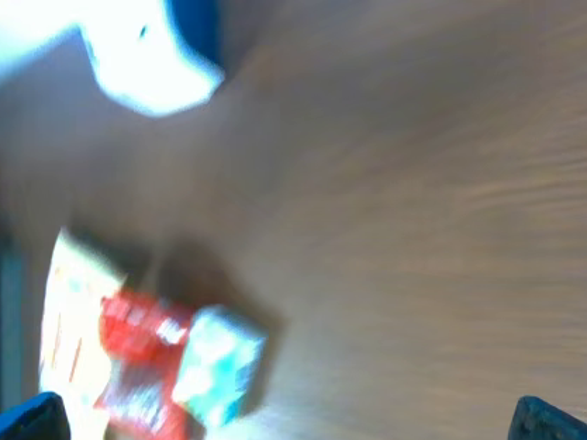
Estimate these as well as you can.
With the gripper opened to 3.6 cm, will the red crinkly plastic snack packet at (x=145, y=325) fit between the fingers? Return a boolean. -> false
